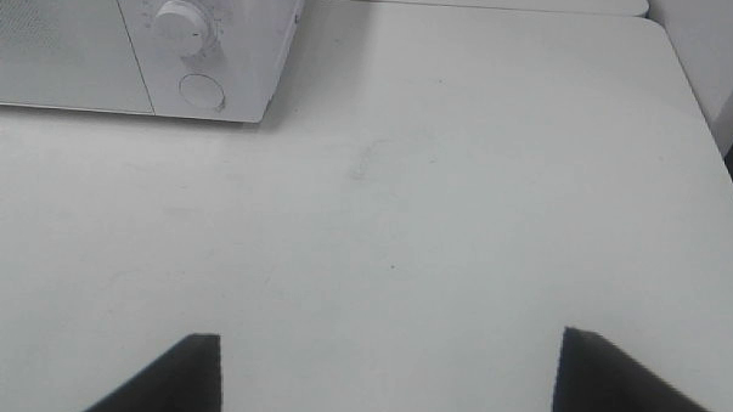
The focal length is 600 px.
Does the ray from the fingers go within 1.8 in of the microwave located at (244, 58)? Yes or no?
No.
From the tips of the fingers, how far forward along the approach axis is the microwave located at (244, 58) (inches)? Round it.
15
